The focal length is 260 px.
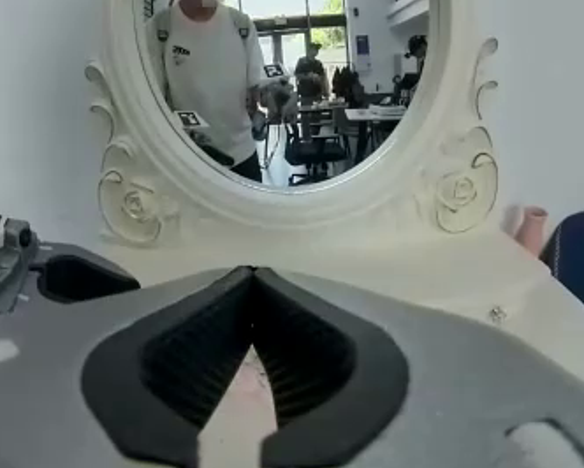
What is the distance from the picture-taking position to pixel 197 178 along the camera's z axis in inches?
14.55

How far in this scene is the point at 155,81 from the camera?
0.303 meters

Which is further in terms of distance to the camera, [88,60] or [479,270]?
[479,270]

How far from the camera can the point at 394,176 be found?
36.8cm

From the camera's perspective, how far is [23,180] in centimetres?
38.7

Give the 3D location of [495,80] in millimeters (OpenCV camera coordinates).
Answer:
(305, -193, 298)

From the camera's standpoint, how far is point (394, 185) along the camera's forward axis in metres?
0.376

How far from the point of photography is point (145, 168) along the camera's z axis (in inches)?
13.85

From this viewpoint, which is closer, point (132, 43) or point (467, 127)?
point (132, 43)

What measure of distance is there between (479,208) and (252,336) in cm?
43.3

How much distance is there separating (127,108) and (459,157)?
1.622 ft

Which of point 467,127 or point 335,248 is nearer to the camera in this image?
point 467,127

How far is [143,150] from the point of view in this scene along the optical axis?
33.6cm

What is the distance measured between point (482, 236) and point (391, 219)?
17.4cm

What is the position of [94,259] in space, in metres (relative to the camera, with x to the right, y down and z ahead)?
(-0.204, 0.040, 0.245)

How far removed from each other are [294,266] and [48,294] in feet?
1.073

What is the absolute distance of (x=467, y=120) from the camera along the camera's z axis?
32.8 centimetres

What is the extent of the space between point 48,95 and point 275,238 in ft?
1.505

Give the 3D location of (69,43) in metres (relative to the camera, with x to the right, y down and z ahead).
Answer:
(-0.344, -0.268, 0.247)

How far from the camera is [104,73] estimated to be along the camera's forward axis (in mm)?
269

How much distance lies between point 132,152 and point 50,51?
0.777 ft
